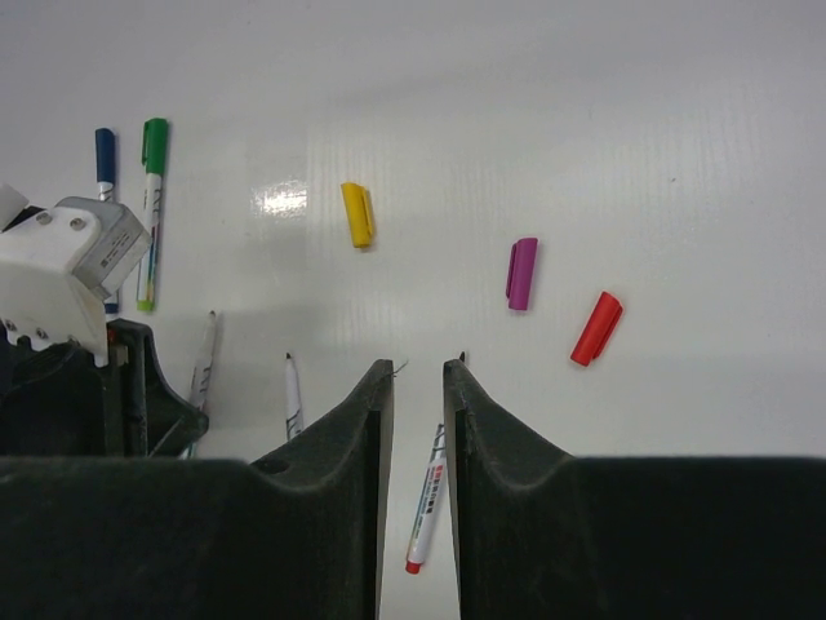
Query: Is the green cap at (156, 128) to the left of the fingers?
Result: Yep
Query: Should the gripper move right or left so that it ends up closer to the purple cap at (523, 252)?
Result: Right
Query: To be placed on the green cap at (156, 128), does the purple cap at (523, 252) have to go down or up in the frame?
Result: Up
Query: Hey, how would you shift the yellow cap at (356, 196) so it ends up where the purple cap at (523, 252) is? Use the camera's left/right, up/down and forward/back. Answer in inches.
Result: Right by 3.9 inches; down by 1.5 inches; back by 1.2 inches
